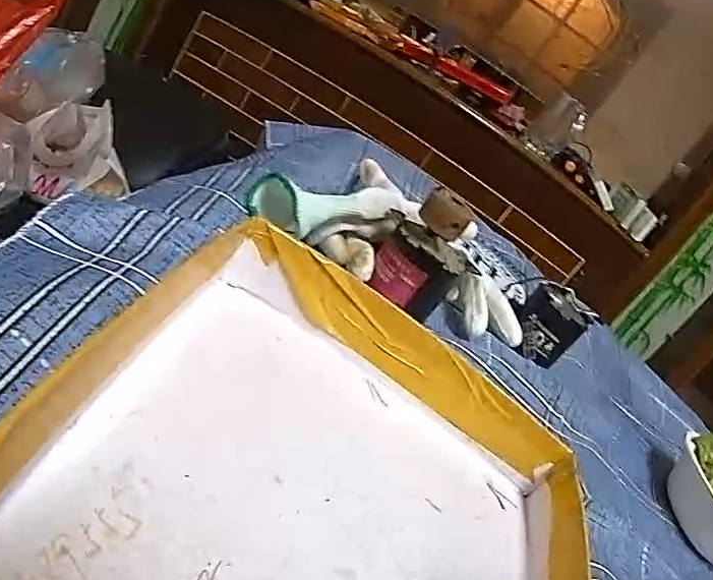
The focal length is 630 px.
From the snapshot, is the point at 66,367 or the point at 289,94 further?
the point at 289,94

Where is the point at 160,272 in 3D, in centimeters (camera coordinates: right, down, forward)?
(-9.8, -1.2, 30.8)

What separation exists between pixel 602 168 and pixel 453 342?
1141mm

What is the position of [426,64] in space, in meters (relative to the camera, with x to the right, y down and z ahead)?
(0.158, -0.497, 1.299)

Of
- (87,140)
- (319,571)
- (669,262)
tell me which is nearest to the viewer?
(319,571)

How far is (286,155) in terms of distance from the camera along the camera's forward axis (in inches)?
22.29

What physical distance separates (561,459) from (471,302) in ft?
0.50

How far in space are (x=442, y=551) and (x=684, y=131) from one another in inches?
54.95

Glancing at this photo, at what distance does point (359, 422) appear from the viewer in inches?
12.29

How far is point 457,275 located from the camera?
43.4 cm

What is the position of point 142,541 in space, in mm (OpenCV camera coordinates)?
(-71, 82, 186)

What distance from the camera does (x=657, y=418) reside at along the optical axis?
64.8 cm

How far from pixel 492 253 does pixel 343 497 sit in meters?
0.49

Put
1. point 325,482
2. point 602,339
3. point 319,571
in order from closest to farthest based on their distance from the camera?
1. point 319,571
2. point 325,482
3. point 602,339

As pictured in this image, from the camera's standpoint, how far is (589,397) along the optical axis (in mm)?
554

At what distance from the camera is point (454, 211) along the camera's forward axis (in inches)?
16.20

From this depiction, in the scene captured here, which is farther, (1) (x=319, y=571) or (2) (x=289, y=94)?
(2) (x=289, y=94)

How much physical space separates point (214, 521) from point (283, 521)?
0.03m

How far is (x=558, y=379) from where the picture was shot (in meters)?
0.54

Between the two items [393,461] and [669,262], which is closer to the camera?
[393,461]

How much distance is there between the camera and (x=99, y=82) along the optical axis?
1004mm

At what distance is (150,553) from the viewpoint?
185mm

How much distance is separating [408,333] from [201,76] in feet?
3.82
